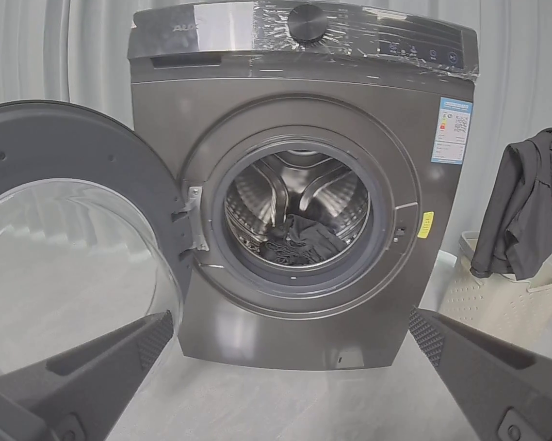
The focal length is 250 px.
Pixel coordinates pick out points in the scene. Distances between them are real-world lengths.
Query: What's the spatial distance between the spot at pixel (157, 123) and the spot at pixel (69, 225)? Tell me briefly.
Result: Roughly 221 millimeters in a straight line.
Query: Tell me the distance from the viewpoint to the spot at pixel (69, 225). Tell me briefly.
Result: 258 millimeters.
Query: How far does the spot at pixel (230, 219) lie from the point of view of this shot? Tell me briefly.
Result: It's roughly 546 millimeters from the lens.
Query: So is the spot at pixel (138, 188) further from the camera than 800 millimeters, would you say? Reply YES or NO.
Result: NO
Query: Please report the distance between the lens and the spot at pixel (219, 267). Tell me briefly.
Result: Looks like 520 millimeters.
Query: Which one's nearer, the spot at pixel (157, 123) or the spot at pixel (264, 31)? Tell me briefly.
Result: I'd say the spot at pixel (264, 31).
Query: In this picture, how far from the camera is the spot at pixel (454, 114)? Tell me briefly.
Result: Roughly 338 millimeters from the viewpoint.
